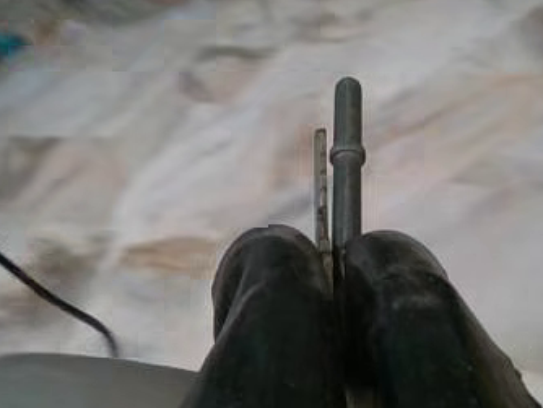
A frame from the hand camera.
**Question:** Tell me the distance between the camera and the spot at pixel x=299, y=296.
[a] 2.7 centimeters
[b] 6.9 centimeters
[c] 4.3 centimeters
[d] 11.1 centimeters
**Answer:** b

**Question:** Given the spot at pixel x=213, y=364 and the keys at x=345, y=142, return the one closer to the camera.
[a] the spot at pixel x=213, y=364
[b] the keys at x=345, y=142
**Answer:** a

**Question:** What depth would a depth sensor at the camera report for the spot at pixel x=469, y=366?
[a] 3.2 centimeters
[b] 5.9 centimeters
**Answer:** b

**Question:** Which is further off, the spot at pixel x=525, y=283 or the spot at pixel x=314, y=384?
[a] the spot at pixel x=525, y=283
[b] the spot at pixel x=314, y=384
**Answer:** a

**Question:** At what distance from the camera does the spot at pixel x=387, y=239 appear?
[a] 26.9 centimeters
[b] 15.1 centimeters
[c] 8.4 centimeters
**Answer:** c

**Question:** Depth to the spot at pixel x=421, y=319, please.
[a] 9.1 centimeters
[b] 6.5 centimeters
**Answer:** b

